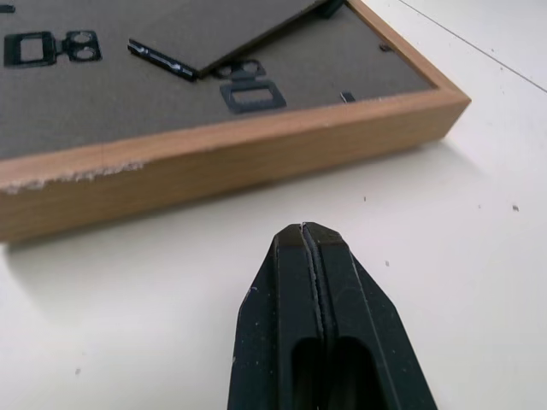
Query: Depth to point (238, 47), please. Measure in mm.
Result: 150
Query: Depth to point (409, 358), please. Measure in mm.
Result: 57
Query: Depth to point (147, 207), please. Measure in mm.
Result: 120
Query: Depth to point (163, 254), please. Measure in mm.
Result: 116
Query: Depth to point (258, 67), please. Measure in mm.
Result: 149
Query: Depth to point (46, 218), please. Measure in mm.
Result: 105
